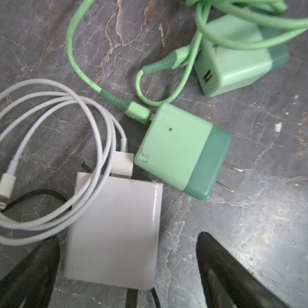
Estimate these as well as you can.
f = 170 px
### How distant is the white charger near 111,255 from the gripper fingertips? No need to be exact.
1 cm

